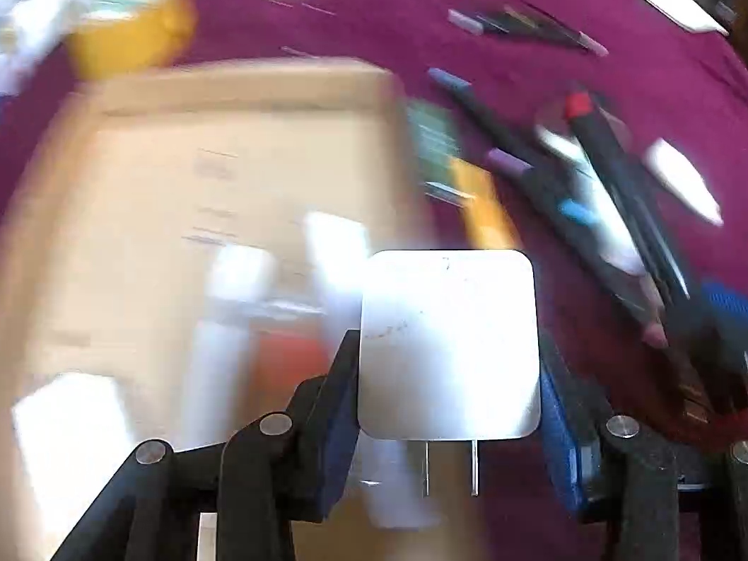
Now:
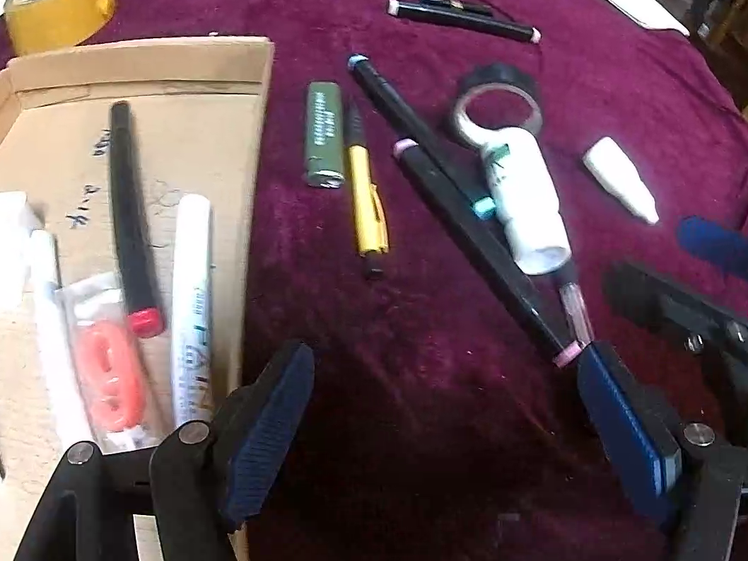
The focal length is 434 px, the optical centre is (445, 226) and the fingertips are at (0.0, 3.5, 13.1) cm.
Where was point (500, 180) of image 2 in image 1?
[589, 190]
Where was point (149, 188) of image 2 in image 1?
[279, 209]
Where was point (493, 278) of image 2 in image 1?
[595, 277]
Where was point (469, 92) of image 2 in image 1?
[547, 105]
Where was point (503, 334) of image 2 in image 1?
[608, 324]
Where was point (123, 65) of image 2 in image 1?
[226, 89]
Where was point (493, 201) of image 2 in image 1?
[582, 207]
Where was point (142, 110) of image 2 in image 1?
[250, 131]
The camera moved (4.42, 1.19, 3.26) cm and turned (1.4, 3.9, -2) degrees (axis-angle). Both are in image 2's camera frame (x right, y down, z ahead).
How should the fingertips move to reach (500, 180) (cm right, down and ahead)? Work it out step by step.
In image 1: (589, 190)
Lens distortion: too large to triangulate
Estimated depth ≈ 23.0 cm
Right of the camera = (x - centre x) · depth / focal length = (500 - 445) · 23.0 / 434 = 2.9 cm
Down from the camera = (y - centre y) · depth / focal length = (180 - 226) · 23.0 / 434 = -2.4 cm
From the fingertips = (right, down, depth) - fingertips = (2.9, -2.4, 23.0) - (0.0, 3.5, 13.1) = (2.9, -5.9, 9.9) cm
Is that point where the fingertips would close? no
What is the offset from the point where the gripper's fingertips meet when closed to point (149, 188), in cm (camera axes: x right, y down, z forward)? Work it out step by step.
In image 1: (279, 209)
Lens distortion: too large to triangulate
Estimated depth ≈ 17.9 cm
Right of the camera ≈ -14.8 cm
Down from the camera ≈ -1.9 cm
From the fingertips = (right, down, depth) - fingertips = (-14.8, -1.9, 17.9) - (0.0, 3.5, 13.1) = (-14.8, -5.4, 4.8) cm
Is that point where the fingertips would close? no
